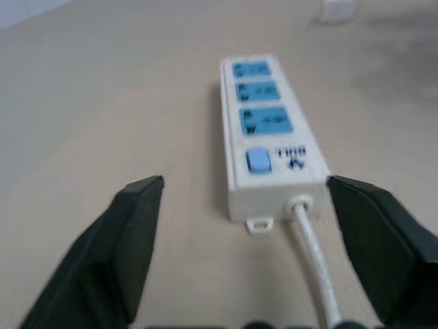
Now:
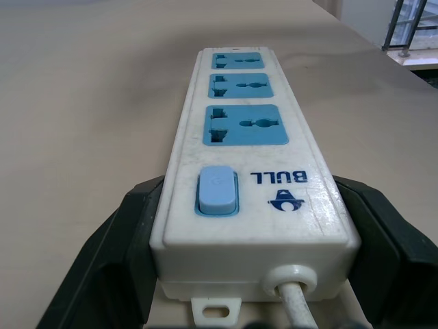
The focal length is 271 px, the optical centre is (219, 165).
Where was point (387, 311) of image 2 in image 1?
on the gripper
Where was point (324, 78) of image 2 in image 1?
[401, 84]
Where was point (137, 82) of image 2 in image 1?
hidden
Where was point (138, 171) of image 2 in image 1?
hidden
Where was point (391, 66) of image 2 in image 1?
out of view
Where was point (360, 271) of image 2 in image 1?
on the gripper
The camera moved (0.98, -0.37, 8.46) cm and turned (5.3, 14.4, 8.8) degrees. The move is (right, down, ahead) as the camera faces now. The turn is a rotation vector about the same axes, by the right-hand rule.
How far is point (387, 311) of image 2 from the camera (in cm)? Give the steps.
Match in image 1: it moves with the camera, so can't triangulate
Depth by eye ≈ 6.4 cm
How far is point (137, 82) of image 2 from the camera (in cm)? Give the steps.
Match in image 1: hidden, so can't triangulate
Depth by eye ≈ 22.0 cm
